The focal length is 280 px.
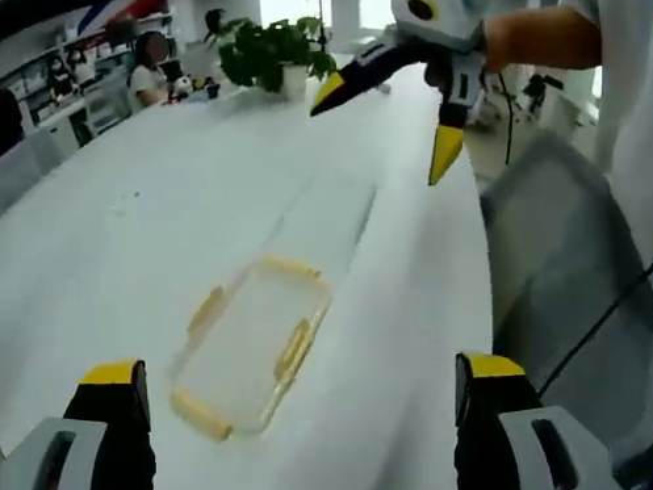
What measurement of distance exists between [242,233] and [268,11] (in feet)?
19.732

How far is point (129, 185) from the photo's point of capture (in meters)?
0.454

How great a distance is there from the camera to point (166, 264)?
0.319m

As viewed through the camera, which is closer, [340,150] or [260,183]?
[260,183]

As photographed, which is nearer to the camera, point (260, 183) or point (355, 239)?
point (355, 239)

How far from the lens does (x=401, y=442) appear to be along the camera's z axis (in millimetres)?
188

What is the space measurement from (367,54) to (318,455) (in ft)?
1.167

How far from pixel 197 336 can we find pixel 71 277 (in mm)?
258

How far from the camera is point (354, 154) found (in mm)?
519

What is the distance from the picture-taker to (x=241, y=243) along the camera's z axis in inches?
13.71

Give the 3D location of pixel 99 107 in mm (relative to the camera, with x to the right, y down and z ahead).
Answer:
(-2051, -1252, 1670)

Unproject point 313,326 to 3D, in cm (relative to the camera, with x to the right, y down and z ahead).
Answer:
(-1.2, 8.1, 26.9)

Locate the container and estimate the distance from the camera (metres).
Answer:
(248, 343), 0.253 metres

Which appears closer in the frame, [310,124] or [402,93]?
[310,124]

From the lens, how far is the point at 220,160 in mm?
506

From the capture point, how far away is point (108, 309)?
0.262 metres

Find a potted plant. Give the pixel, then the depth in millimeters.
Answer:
(268, 51), 623 millimeters

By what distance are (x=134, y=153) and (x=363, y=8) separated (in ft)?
18.719

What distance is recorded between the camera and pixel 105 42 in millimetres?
2446
